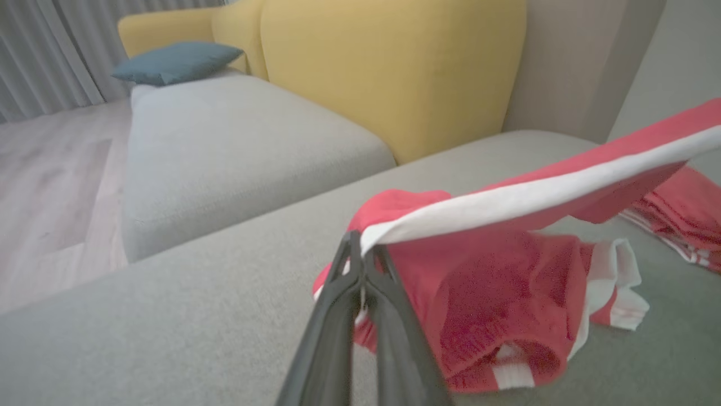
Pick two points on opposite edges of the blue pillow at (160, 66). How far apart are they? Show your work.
Actual size: about 65.8 cm
Opposite edges: (111, 75), (243, 51)
Size in the image = sqrt((243 - 111)^2 + (75 - 51)^2) = 134 px
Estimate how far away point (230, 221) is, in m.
0.478
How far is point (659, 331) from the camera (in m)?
0.209
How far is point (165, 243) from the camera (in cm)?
43.9
